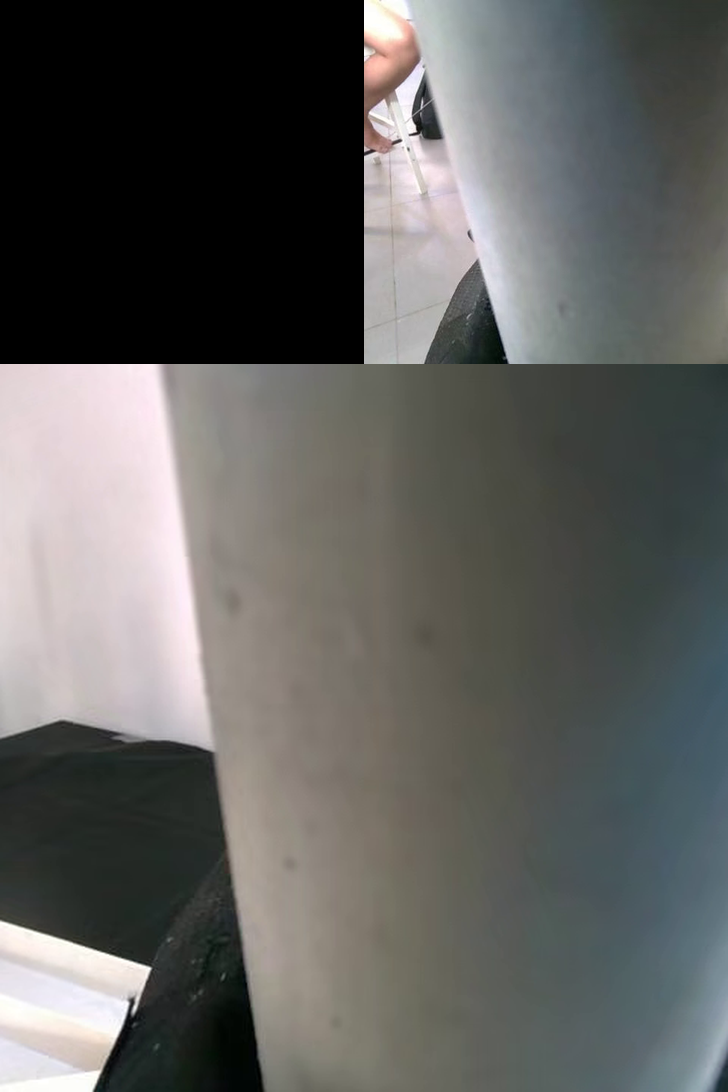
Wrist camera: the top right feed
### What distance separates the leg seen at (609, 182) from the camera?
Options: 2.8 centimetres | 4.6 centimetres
4.6 centimetres

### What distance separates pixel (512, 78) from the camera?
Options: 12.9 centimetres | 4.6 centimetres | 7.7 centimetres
4.6 centimetres

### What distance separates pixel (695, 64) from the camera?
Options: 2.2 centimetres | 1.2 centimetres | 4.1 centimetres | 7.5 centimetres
4.1 centimetres

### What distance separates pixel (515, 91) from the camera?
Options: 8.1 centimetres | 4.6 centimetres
4.6 centimetres

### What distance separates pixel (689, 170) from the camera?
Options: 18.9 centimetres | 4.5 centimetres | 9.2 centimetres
4.5 centimetres

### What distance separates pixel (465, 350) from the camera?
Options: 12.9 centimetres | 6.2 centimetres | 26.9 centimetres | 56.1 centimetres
6.2 centimetres

